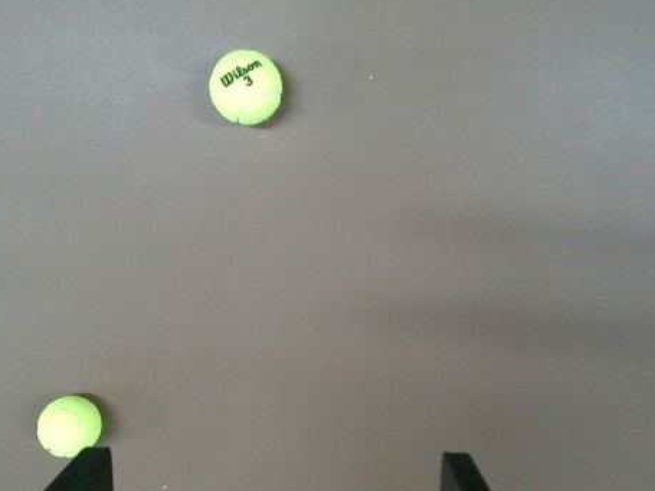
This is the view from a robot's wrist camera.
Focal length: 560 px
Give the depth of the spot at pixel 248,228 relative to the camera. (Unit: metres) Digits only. 0.602
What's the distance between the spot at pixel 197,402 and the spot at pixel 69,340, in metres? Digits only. 0.164
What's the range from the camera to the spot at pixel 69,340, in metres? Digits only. 0.628
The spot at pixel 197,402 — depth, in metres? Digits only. 0.642
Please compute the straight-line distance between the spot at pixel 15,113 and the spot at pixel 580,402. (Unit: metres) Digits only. 0.699
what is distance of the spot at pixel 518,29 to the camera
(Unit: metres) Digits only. 0.562
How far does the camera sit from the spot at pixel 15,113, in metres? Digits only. 0.580
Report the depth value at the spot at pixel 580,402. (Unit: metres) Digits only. 0.638
